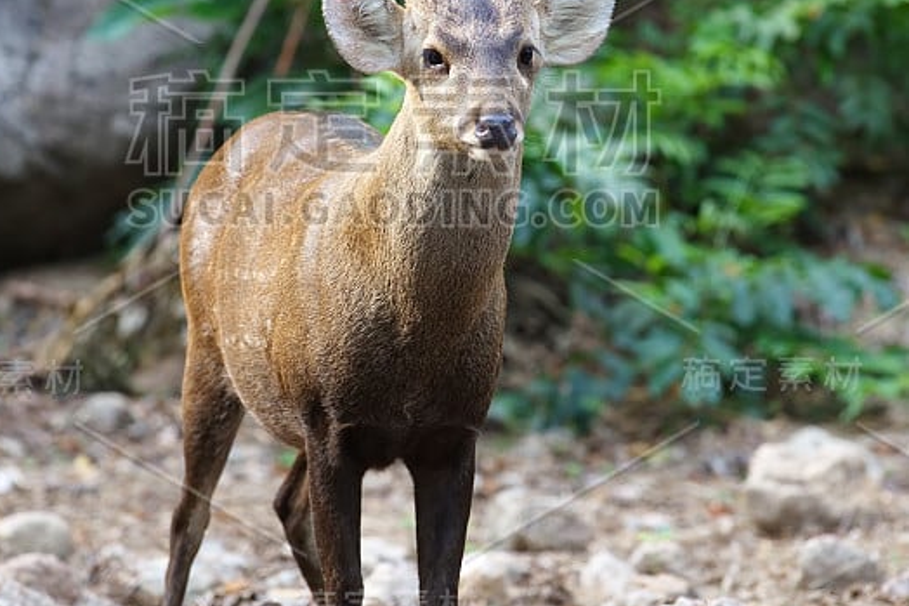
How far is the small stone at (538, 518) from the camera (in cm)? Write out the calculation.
Opposite edges: (484, 523), (590, 523)
Real span ≈ 38.6 cm
Span in the image = 590 - 484 = 106 px
Focal length ≈ 3400 px
Distance from the camera = focal length * real span / span in the image = 3400 * 38.6 / 106 = 1238.1 cm
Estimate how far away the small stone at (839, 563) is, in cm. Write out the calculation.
Opposite edges: (797, 564), (880, 565)
Real span ≈ 27.2 cm
Span in the image = sqrt((880 - 797)^2 + (565 - 564)^2) = 83 px
Distance from the camera = focal length * real span / span in the image = 3400 * 27.2 / 83 = 1114.2 cm
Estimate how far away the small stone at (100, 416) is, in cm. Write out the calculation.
Opposite edges: (74, 413), (132, 413)
Real span ≈ 25.6 cm
Span in the image = 132 - 74 = 58 px
Distance from the camera = focal length * real span / span in the image = 3400 * 25.6 / 58 = 1500.7 cm
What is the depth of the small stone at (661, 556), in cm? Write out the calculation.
Opposite edges: (630, 557), (686, 555)
Real span ≈ 19.0 cm
Span in the image = sqrt((686 - 630)^2 + (557 - 555)^2) = 56 px
Distance from the camera = focal length * real span / span in the image = 3400 * 19.0 / 56 = 1153.6 cm
